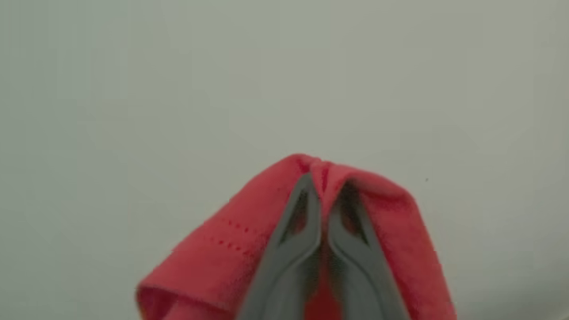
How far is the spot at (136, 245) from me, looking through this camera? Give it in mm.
Approximately 448mm.

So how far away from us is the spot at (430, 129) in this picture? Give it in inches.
Approximately 20.5in.

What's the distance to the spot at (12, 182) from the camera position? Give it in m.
Approximately 0.403m.

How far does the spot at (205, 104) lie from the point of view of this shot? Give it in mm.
Approximately 430mm.

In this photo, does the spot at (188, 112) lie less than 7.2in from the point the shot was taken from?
Nope.

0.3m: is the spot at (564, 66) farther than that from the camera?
Yep.

